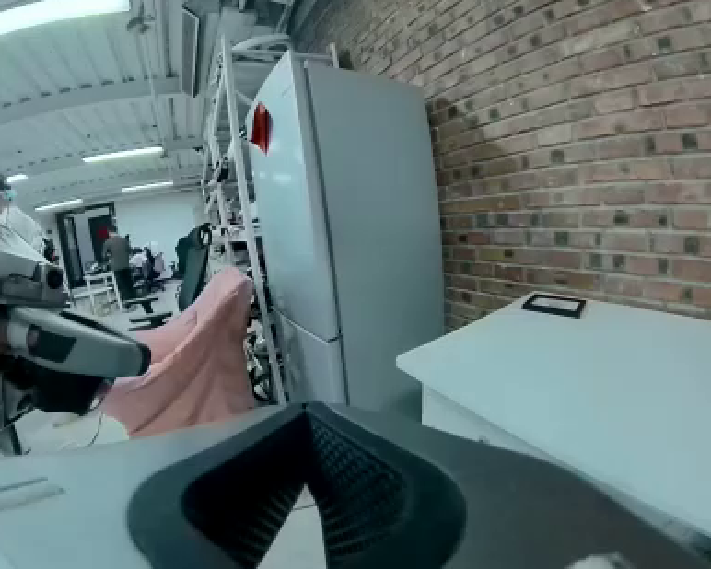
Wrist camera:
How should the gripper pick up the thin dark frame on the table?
Grip one edge gently and lift slowly.
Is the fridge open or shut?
The fridge is shut.
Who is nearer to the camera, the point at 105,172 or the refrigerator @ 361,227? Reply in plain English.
The refrigerator @ 361,227 is the nearer one.
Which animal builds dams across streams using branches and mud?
Beavers build dams from branches and mud.
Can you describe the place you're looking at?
This looks like a large indoor workspace with a brick wall on the right and long ceiling lights. A tall fridge stands near a white table, with a pink cloth and a metal shelving rack beside it. Further back there are desks and a person standing.
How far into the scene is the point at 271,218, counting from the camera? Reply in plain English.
Roughly 99.8 cm.
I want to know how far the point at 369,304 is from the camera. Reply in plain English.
The point at 369,304 sits about 89.4 cm away.
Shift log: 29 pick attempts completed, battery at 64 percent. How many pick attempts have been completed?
29 pick attempts
